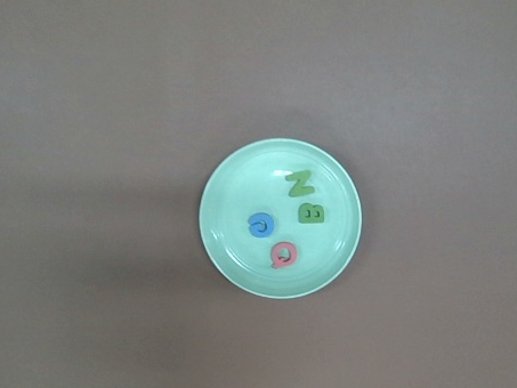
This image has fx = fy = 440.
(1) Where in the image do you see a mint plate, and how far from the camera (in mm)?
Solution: <233, 257>, 565 mm
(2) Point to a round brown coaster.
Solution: not in this picture
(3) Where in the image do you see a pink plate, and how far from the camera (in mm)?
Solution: pink plate not found
